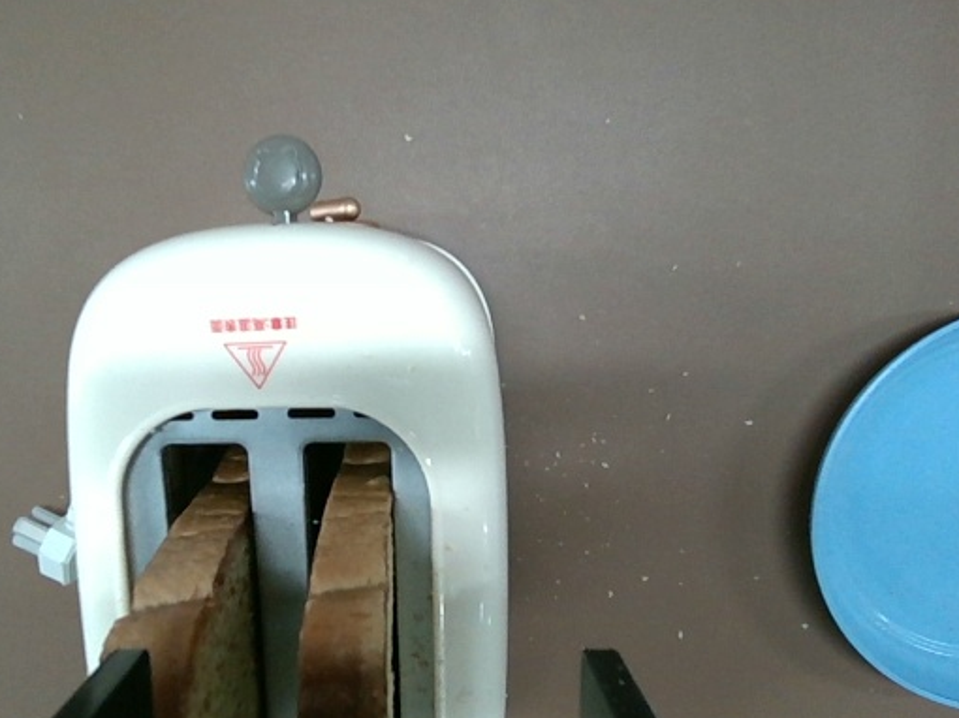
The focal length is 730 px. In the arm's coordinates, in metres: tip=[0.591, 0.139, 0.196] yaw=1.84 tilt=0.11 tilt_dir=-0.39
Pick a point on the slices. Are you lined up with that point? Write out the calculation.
Slices: pixel (346, 664)
Going straight down, the gripper lands at: (368, 664)
Offset right in the picture ~ -0.002 m
Offset up in the picture ~ 0.009 m
Picture right, in the arm's axes = (cos(yaw), sin(yaw)) = (cos(1.84), sin(1.84)) = (-0.266, 0.964)
Picture up, in the arm's axes = (-sin(yaw), cos(yaw)) = (-0.964, -0.266)
Move = offset right * picture right + offset up * picture up = -0.002 * (-0.266, 0.964) + 0.009 * (-0.964, -0.266) = (-0.008, -0.004) m
Target = tip + move = (0.591, 0.139) + (-0.008, -0.004) = (0.583, 0.135) m
Length of the move = sqrt((-0.008)**2 + (-0.004)**2) = 0.009 m
Lined up (within 0.02 m)? 0.009 < 0.02, so yes
